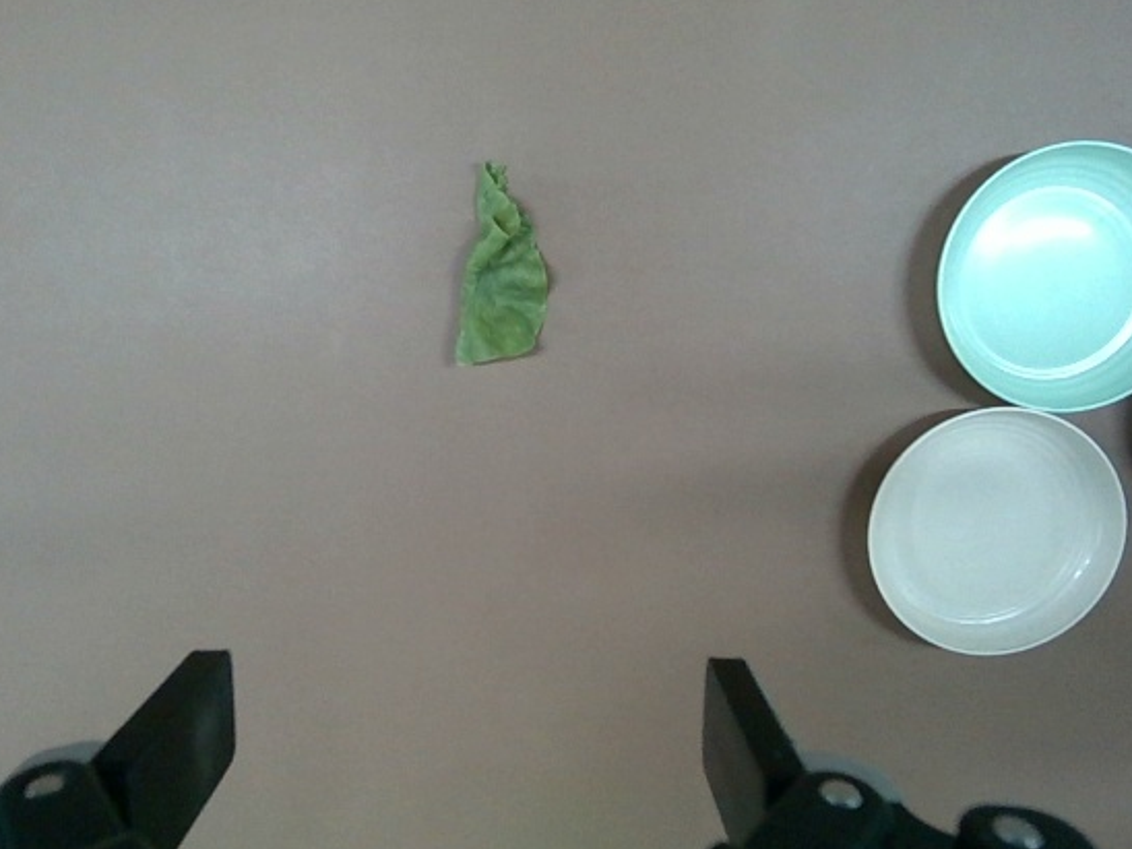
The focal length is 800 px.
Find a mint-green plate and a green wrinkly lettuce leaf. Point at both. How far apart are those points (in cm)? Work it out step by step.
Mint-green plate: pixel (1058, 257), depth ≈ 59.6 cm
Green wrinkly lettuce leaf: pixel (502, 294), depth ≈ 60.7 cm
Offset across the image ≈ 41.8 cm
Depth offset = 60.7 − 59.6 = 1.1 cm
Straight-line distance = √(offset across the image² + depth offset²) = √(41.8² + 1.1²) = 41.8 cm
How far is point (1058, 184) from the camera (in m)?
0.587
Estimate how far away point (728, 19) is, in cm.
58.6
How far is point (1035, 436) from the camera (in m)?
0.611
